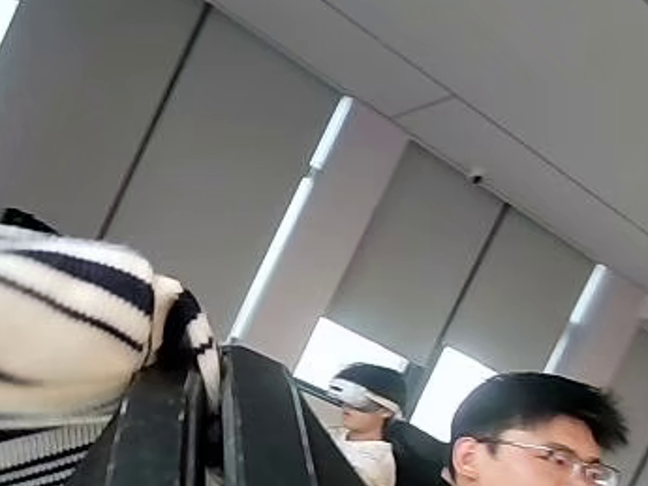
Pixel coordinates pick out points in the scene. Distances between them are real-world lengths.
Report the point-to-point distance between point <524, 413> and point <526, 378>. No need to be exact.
68 mm

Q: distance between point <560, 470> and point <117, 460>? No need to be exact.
908 mm

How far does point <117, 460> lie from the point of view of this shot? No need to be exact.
60 mm

